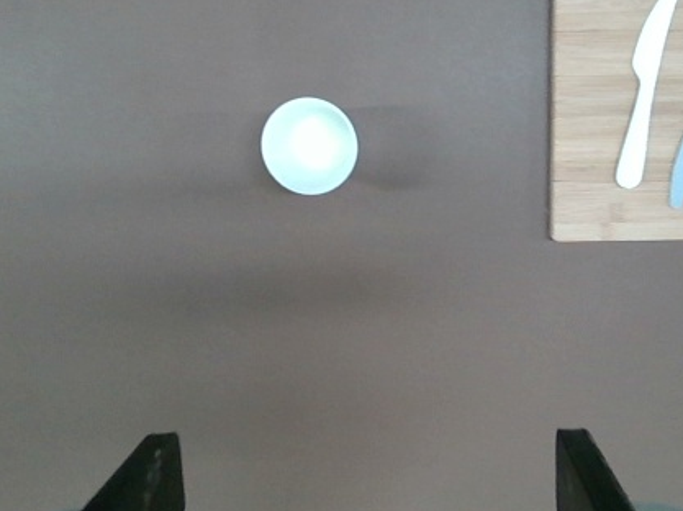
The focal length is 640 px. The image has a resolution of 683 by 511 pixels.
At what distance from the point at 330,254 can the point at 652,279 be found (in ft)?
0.992

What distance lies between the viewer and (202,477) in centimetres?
67.2

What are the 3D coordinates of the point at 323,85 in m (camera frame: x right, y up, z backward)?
(-0.015, 0.153, -0.568)

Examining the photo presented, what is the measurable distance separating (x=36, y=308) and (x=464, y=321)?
1.361 feet

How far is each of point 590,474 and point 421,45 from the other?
18.98 inches

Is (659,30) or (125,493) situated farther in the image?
(659,30)

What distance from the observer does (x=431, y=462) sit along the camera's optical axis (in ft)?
2.085

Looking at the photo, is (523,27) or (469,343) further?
(469,343)

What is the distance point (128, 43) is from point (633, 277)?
51.0 centimetres

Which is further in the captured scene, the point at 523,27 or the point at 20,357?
the point at 20,357

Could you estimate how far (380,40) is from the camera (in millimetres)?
551

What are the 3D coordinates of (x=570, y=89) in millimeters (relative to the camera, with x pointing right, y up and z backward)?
(200, 145, -527)

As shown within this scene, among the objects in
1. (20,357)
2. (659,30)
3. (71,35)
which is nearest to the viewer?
(659,30)

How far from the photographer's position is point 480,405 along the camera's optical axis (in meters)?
0.615

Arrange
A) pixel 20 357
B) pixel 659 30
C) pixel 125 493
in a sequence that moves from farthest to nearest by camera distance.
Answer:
1. pixel 20 357
2. pixel 659 30
3. pixel 125 493

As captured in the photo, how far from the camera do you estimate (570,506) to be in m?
0.136

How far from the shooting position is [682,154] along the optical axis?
20.65 inches

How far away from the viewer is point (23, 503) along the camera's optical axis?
0.704m

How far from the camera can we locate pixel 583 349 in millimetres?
589

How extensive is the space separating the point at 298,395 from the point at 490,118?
0.323 meters

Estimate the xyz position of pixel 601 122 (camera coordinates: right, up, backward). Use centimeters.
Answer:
(22.9, 11.7, -52.9)

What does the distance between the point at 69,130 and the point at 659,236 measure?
0.551 m

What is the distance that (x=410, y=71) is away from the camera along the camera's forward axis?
0.554 m
